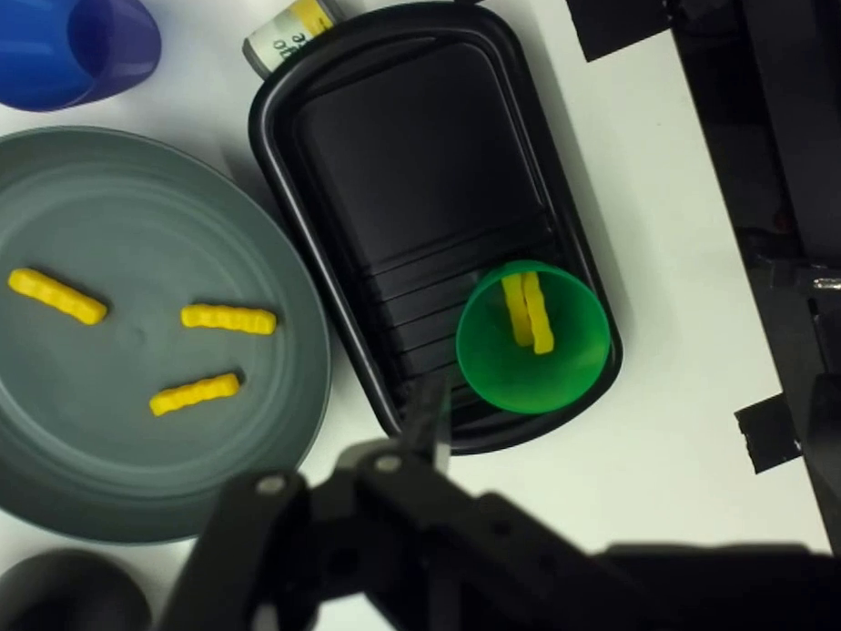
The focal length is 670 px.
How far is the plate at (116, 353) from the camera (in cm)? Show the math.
True size: about 25.1 cm
Opposite edges: (121, 132), (121, 543)
Apparent size = 543 - 132 = 411 px
Depth = focal length * true size / apparent size = 670 * 25.1 / 411 = 40.9 cm
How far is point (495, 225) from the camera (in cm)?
40.3
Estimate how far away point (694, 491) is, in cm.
45.7
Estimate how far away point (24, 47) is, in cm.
34.2
